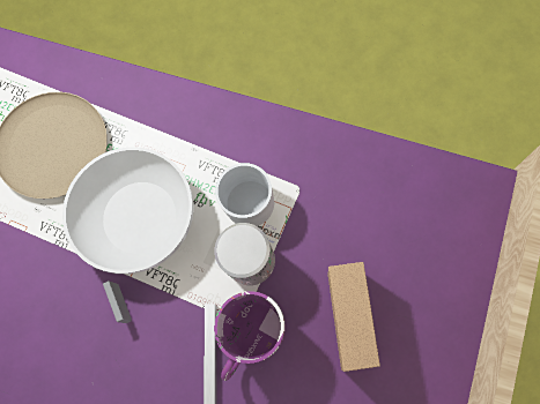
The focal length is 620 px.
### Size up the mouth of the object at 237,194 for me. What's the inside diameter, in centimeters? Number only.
7.3

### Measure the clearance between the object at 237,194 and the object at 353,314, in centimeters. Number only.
12.2

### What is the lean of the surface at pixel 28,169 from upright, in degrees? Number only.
90

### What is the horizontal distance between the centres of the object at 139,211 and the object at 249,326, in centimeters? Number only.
24.6

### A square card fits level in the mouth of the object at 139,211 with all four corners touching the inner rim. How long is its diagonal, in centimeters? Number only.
17.5

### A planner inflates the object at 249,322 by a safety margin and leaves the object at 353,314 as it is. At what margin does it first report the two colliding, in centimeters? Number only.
6.8

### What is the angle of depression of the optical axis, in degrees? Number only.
76

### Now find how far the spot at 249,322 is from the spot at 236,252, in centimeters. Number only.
13.6

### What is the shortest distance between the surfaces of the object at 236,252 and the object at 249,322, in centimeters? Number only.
1.8

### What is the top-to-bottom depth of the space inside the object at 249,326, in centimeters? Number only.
9.8

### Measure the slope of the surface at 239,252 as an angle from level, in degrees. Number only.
0

